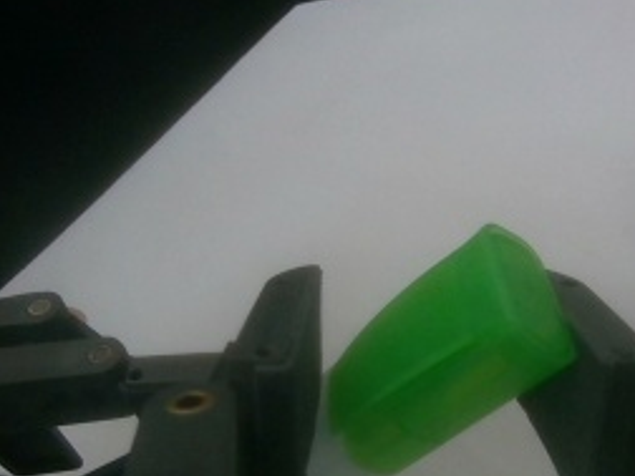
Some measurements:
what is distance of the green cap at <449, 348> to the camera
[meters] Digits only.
0.08
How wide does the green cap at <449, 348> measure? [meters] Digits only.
0.02
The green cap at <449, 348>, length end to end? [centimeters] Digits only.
4
